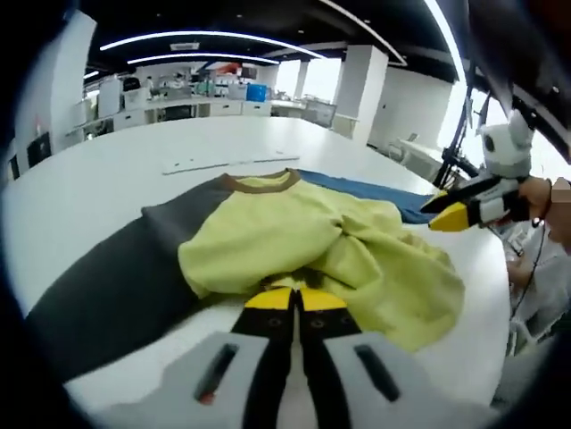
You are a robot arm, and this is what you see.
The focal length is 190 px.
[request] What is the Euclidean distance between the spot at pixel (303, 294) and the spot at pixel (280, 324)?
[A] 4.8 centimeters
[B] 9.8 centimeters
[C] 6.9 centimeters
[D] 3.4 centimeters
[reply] D
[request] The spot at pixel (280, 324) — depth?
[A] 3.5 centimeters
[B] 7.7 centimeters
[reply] B
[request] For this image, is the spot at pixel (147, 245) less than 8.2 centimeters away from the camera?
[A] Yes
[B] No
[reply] B
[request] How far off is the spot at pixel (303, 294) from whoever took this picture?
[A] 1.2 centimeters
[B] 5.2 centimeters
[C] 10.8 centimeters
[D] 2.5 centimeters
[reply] C
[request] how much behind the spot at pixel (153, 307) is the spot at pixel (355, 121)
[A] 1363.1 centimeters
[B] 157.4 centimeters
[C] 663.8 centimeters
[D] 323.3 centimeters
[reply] D
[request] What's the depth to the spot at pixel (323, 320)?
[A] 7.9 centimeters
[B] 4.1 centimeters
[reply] A
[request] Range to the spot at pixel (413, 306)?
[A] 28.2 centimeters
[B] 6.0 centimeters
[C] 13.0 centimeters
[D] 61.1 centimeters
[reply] C
